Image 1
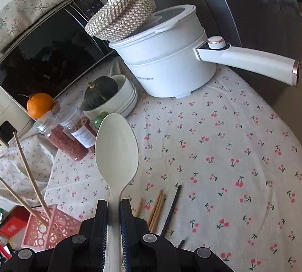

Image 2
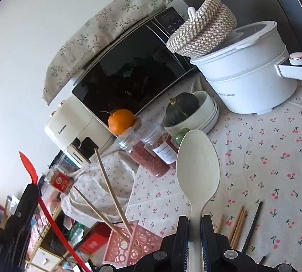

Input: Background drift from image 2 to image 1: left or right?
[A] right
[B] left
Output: [B] left
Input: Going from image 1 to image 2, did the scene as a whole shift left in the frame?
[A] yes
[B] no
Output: [B] no
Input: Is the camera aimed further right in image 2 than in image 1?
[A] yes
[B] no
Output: [B] no
